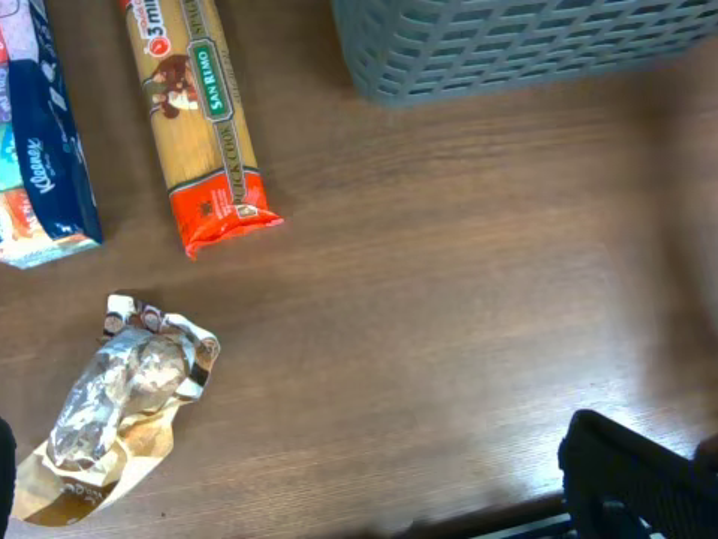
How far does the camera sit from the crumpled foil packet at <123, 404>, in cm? That's 35.4 cm.
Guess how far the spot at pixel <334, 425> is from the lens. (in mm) It's 425 mm away.
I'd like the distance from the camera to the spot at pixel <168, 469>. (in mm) Close to 398 mm.
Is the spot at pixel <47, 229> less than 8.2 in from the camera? nope
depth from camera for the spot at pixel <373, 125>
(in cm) It's roughly 47.2 cm from the lens.
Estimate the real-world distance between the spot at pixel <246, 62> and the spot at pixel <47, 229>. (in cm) approx 24.0 cm
